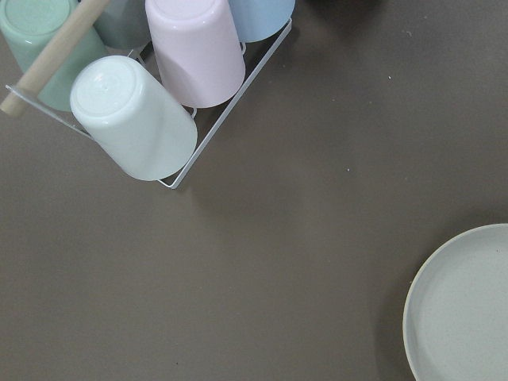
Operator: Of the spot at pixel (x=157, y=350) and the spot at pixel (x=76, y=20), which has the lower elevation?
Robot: spot at pixel (x=157, y=350)
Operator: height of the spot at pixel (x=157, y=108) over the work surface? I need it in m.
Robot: 0.146
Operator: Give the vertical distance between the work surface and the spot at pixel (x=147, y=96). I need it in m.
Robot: 0.157
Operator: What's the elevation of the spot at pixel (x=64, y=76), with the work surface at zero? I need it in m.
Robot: 0.130
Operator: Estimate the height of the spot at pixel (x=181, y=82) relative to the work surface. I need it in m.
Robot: 0.116
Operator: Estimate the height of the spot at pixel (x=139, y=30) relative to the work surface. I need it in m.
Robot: 0.099
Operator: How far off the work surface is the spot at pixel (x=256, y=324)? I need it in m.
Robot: 0.000
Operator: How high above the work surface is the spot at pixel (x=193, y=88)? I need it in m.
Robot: 0.111
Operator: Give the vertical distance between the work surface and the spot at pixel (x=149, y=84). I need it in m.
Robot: 0.156
